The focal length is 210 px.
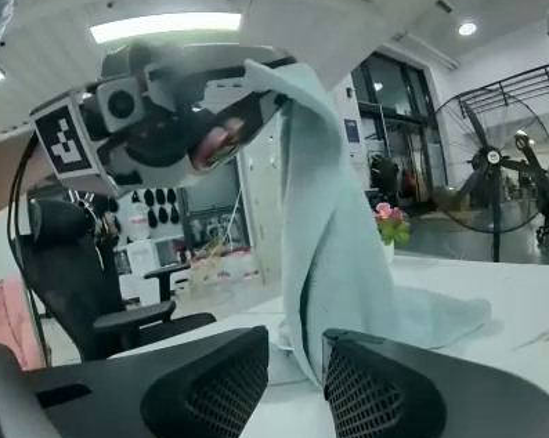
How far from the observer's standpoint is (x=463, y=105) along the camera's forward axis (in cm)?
78.4

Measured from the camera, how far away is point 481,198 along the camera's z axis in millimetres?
833

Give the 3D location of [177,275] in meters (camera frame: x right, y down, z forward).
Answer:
(-1.314, 0.750, 2.663)

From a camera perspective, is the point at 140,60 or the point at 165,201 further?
the point at 165,201

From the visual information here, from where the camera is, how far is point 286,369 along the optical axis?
20.6cm

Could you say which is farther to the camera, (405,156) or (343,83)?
(405,156)

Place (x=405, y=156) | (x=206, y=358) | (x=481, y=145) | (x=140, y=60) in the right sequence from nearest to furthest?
(x=206, y=358), (x=140, y=60), (x=481, y=145), (x=405, y=156)

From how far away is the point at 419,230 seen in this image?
2804mm

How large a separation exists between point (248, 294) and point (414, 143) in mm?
5270

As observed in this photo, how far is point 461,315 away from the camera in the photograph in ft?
0.669

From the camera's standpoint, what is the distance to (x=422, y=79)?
4.819 meters

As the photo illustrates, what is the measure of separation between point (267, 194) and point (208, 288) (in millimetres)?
1436

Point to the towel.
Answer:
(322, 231)

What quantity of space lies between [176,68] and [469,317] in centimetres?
40.6

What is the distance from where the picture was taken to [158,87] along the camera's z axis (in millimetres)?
108

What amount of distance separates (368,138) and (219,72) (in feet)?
15.989

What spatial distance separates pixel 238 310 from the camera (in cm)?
208.5

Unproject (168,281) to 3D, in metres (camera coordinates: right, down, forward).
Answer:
(-0.562, 0.319, 1.020)
